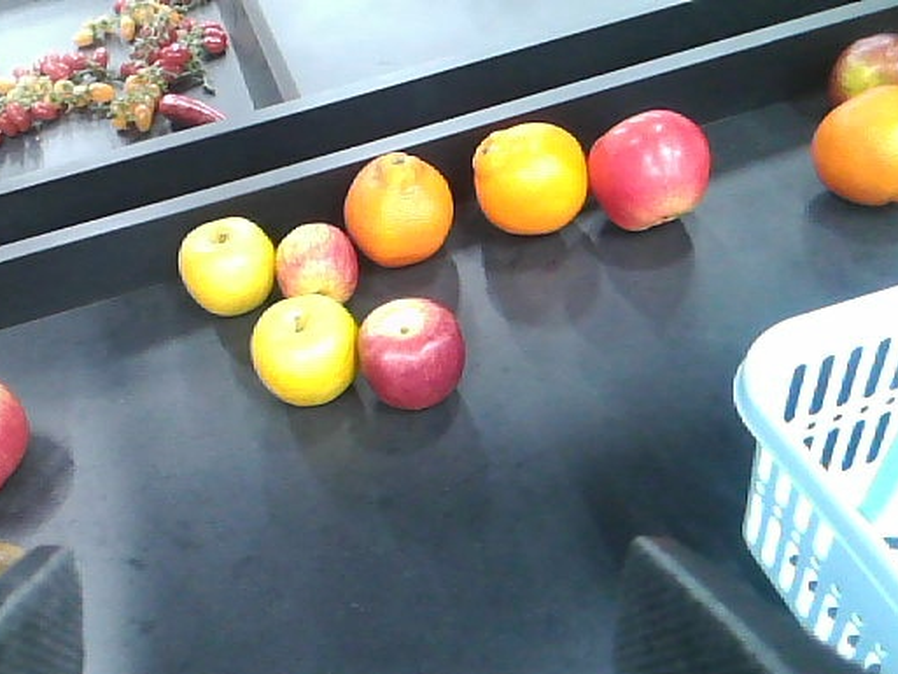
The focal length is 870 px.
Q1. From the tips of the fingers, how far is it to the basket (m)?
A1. Roughly 0.44 m

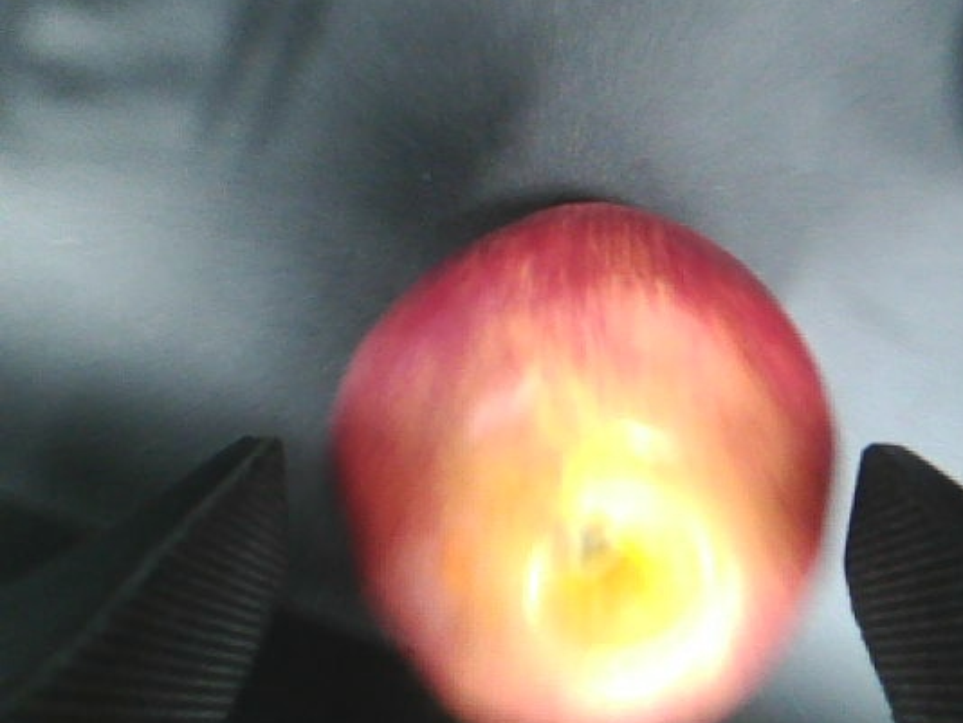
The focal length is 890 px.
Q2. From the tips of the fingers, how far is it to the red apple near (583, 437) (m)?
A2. Roughly 0.01 m

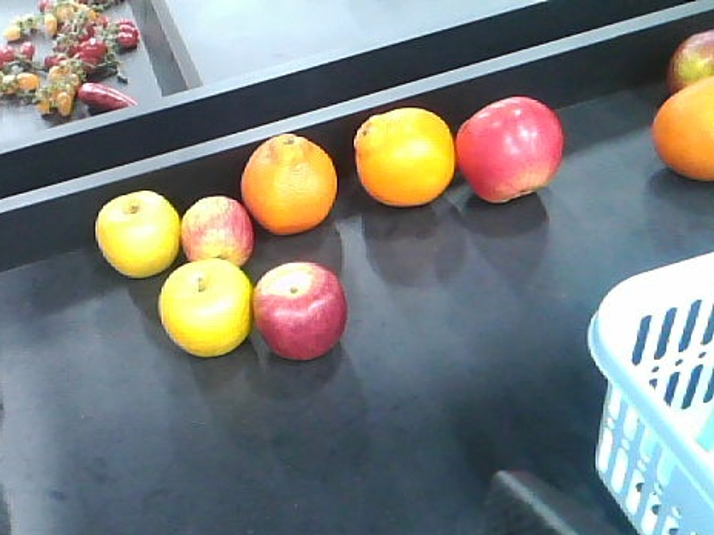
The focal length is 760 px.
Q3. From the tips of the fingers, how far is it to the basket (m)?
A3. Roughly 0.43 m

